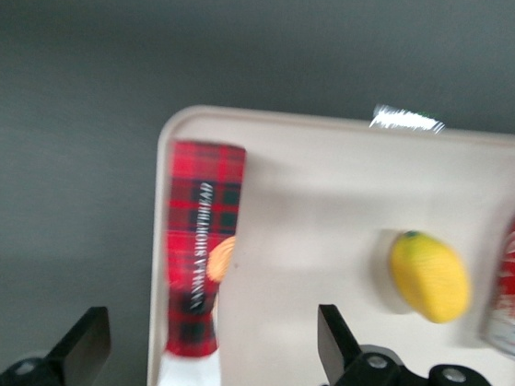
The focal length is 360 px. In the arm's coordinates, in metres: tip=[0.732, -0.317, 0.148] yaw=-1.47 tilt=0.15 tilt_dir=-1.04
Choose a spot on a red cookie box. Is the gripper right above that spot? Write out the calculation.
Red cookie box: pixel (203, 268)
Where the gripper would land: (206, 283)
Gap right in the picture ~ -0.002 m
Gap up in the picture ~ 0.009 m
Picture right, in the arm's axes = (cos(yaw), sin(yaw)) = (cos(-1.47), sin(-1.47)) = (0.101, -0.995)
Picture up, in the arm's axes = (-sin(yaw), cos(yaw)) = (0.995, 0.101)
Move = gap right * picture right + gap up * picture up = -0.002 * (0.101, -0.995) + 0.009 * (0.995, 0.101) = (0.009, 0.003) m
Goal = tip + move = (0.732, -0.317) + (0.009, 0.003) = (0.741, -0.314) m
Length of the move = sqrt(0.009**2 + 0.003**2) = 0.009 m
Lined up (within 0.02 m)? 0.009 < 0.02, so yes
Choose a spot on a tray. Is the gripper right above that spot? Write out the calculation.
Tray: pixel (317, 199)
Where the gripper would land: (206, 283)
Gap right in the picture ~ 0.102 m
Gap up in the picture ~ 0.032 m
Picture right, in the arm's axes = (cos(yaw), sin(yaw)) = (cos(-1.47), sin(-1.47)) = (0.101, -0.995)
Picture up, in the arm's axes = (-sin(yaw), cos(yaw)) = (0.995, 0.101)
Move = gap right * picture right + gap up * picture up = 0.102 * (0.101, -0.995) + 0.032 * (0.995, 0.101) = (0.042, -0.098) m
Goal = tip + move = (0.732, -0.317) + (0.042, -0.098) = (0.774, -0.415) m
Length of the move = sqrt(0.042**2 + (-0.098)**2) = 0.107 m
Lined up (within 0.02 m)? 0.107 >= 0.02, so no
